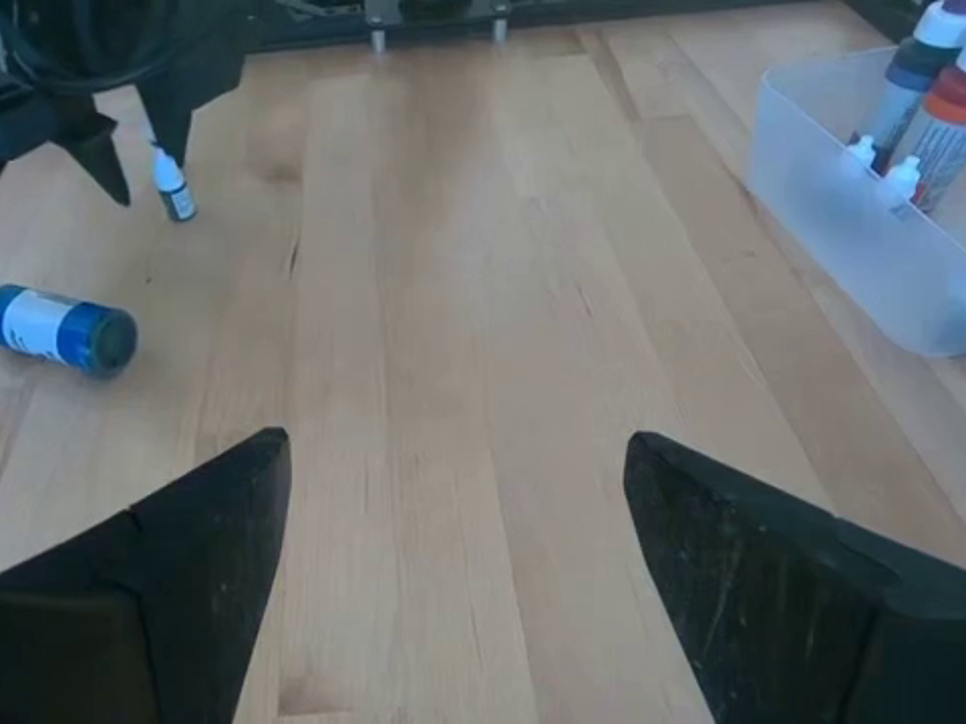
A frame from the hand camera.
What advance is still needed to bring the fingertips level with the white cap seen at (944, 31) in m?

0.294 m

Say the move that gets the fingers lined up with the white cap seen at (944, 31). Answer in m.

right by 0.284 m, up by 0.098 m

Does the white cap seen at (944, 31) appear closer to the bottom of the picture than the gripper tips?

no

